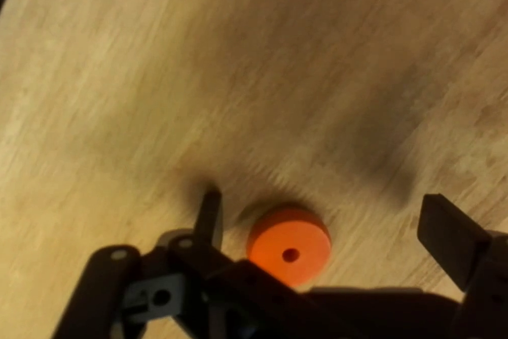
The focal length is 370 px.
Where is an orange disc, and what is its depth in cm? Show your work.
Position in the image: (288, 245)
Endpoints: (258, 221), (324, 265)
Size in pixels = sqrt((324 - 258)^2 + (265 - 221)^2) = 79 px
Actual size ≈ 3.5 cm
Depth = focal length * actual size / size in pixels = 370 * 3.5 / 79 = 16.4 cm
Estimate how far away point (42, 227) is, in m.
0.154
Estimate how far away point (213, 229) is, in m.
0.128
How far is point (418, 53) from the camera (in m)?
0.140
